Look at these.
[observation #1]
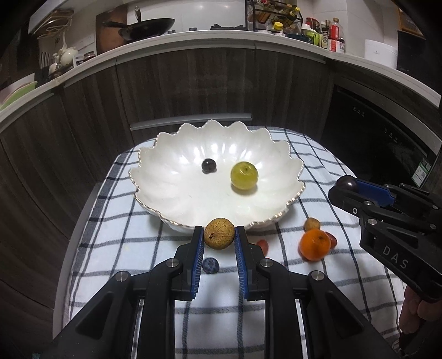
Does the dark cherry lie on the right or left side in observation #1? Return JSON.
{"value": "right"}

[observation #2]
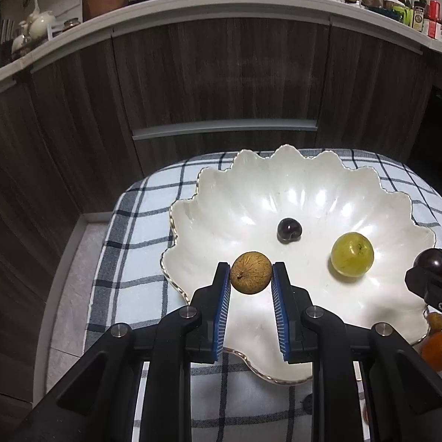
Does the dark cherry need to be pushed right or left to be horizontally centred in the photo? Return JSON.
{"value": "left"}

